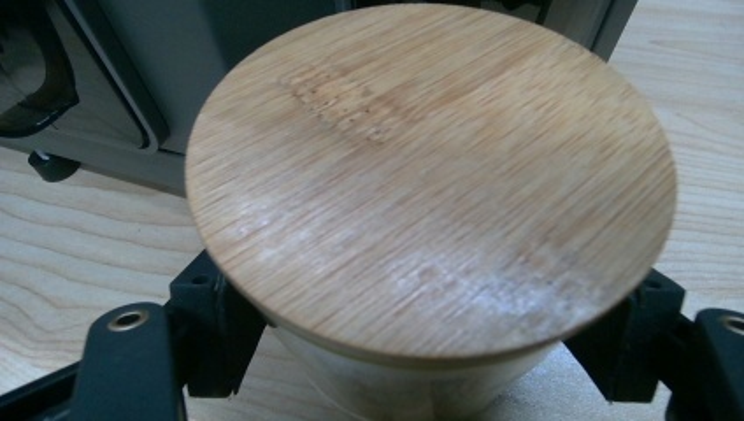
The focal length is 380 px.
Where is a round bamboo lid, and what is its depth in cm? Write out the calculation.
Location: (430, 176)
Endpoints: (188, 184), (674, 184)
Apparent span = 674 − 188 = 486 px
Physical span ≈ 5.4 cm
Depth = focal length × physical span ÷ apparent span = 380 × 5.4 ÷ 486 = 4.2 cm
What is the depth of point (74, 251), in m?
0.151
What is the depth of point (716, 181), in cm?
15.4
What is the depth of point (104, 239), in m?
0.153
